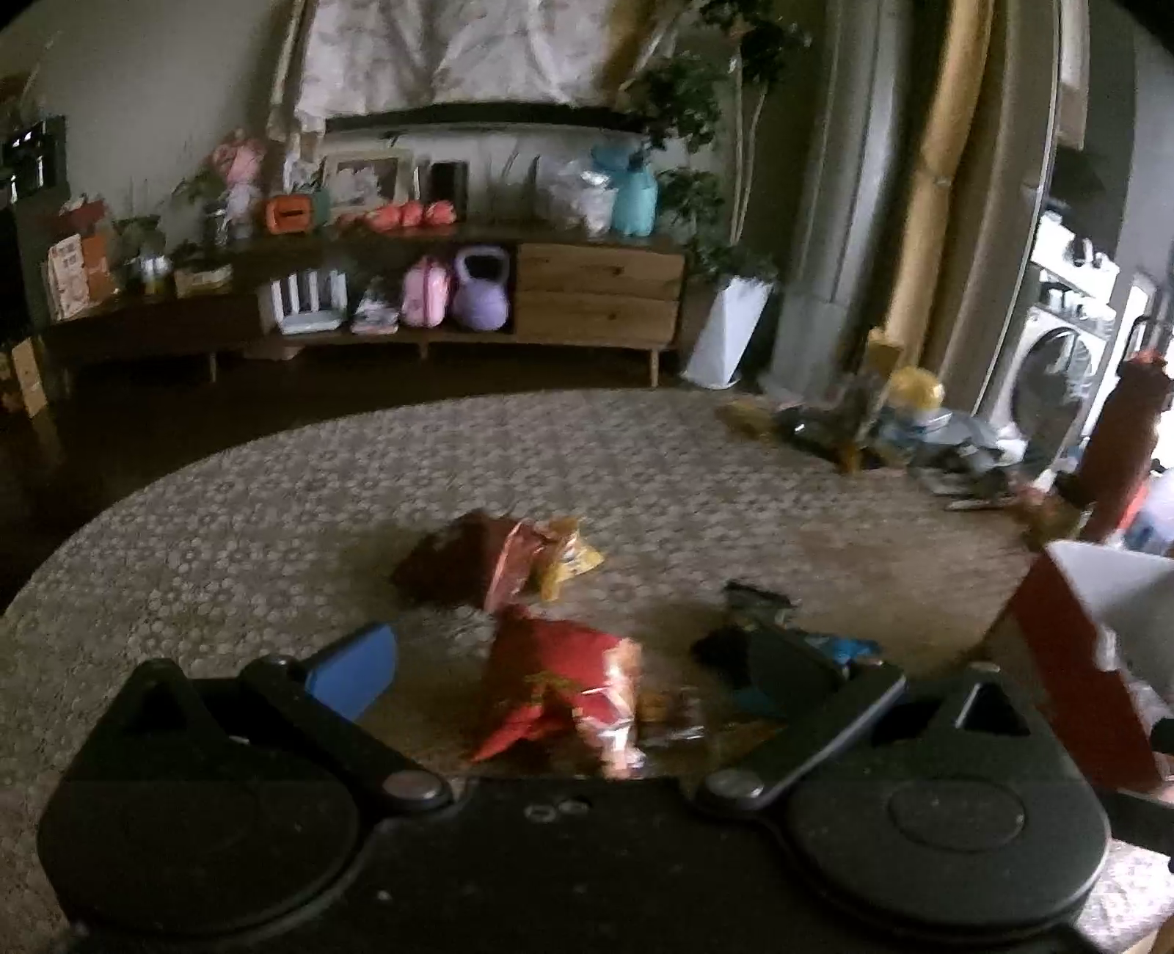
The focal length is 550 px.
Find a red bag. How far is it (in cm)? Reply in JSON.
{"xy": [556, 677], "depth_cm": 24.7}
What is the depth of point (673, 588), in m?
0.385
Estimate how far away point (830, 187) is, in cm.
135.1
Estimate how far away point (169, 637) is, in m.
0.294
